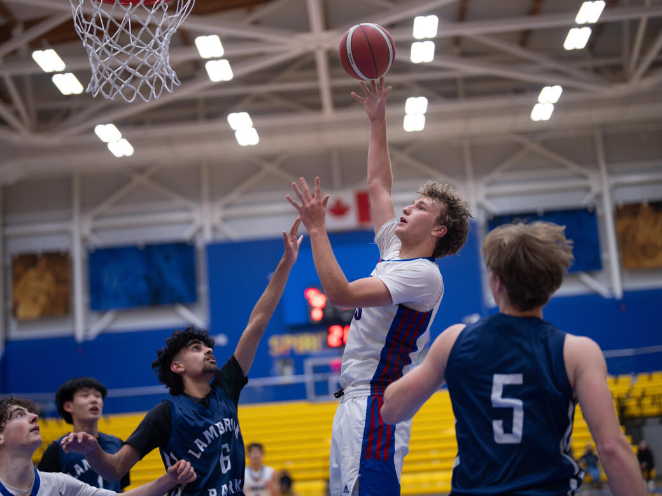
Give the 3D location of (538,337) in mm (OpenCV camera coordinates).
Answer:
(631, 272, 2175)

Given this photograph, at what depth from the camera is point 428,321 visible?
3330 mm

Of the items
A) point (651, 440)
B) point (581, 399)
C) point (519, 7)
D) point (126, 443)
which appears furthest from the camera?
point (519, 7)

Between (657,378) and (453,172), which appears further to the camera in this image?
(453,172)

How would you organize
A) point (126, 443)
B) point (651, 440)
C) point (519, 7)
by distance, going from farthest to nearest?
1. point (519, 7)
2. point (651, 440)
3. point (126, 443)

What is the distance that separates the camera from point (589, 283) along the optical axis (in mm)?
16574

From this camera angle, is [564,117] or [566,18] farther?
[564,117]

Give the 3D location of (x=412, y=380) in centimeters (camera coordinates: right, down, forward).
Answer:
(25, 41, 222)

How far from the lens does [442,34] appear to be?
12845 mm

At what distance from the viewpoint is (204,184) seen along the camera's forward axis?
1739 centimetres

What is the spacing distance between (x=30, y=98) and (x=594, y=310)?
521 inches

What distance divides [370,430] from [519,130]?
48.5ft

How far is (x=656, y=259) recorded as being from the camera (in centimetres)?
1652

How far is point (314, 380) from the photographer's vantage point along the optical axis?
13546 millimetres

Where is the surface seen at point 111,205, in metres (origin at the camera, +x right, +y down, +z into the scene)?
(-5.40, -1.04, 17.57)

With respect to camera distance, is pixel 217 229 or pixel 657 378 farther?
pixel 217 229

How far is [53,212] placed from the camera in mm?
17673

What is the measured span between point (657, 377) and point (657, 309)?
123 inches

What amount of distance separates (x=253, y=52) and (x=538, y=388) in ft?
38.3

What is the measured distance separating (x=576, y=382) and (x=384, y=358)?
1259mm

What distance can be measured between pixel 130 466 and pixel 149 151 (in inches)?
545

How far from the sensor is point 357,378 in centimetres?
326

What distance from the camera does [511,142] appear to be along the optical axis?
17.4m
